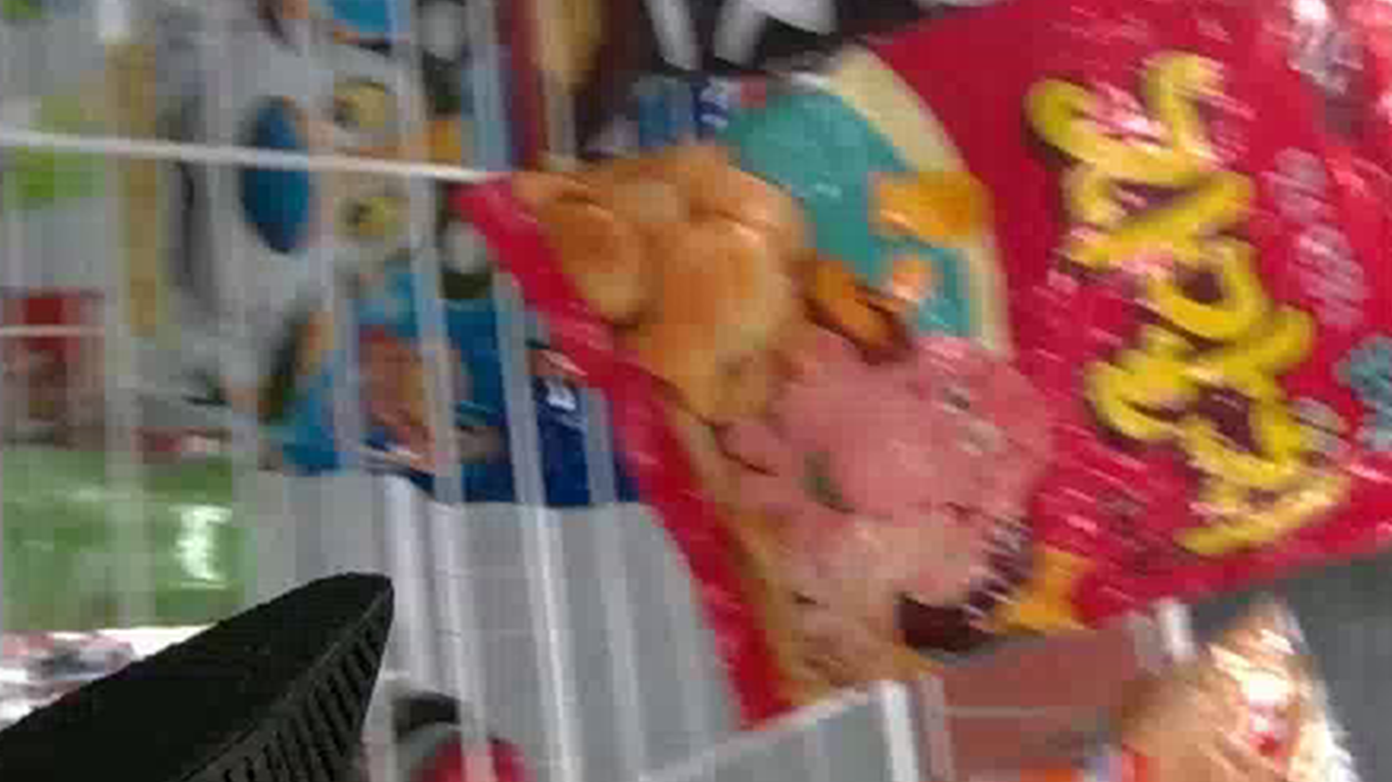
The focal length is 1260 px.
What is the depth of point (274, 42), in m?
0.444
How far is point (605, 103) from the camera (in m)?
0.343
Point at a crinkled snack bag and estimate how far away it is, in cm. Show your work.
Pixel: (1069, 313)
Edges: (924, 22), (1157, 600)
Size in the image = sqrt((1157 - 924)**2 + (600 - 22)**2) = 623 px
True size ~ 15.9 cm
Depth = focal length * true size / size in the image = 1260 * 15.9 / 623 = 32.2 cm
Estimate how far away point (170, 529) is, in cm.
44.5
